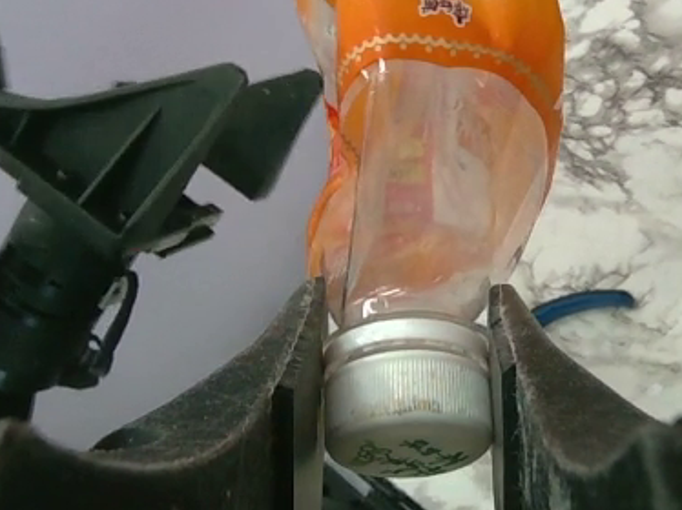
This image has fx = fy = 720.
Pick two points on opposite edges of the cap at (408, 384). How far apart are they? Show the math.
Real size ≈ 2.9 cm
Opposite edges: (408, 316), (408, 476)
Size in the image = 476 − 316 = 160 px
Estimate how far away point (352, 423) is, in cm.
11.7
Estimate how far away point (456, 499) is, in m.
0.534
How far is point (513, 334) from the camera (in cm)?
11.4
